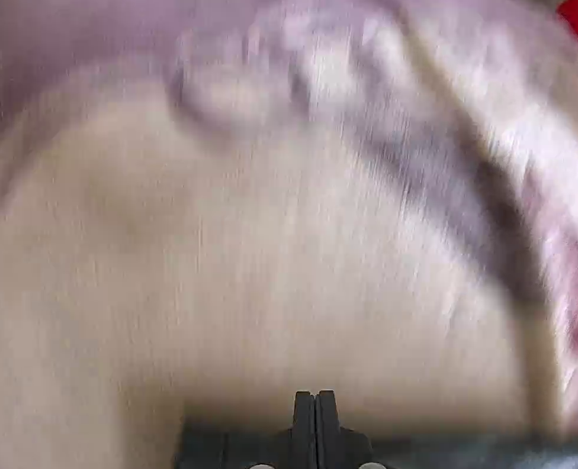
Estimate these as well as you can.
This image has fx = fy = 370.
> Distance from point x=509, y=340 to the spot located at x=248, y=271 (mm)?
212
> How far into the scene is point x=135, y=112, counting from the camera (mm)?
215
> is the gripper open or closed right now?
it's closed
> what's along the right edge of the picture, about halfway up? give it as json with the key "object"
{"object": "blurry pink and white patterned material, probably fabric"}
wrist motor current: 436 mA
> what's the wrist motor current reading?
the wrist motor current is 436 mA.
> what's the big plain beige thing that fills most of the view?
it's a smooth beige surface, but it's too blurry to say exactly what it belongs to.
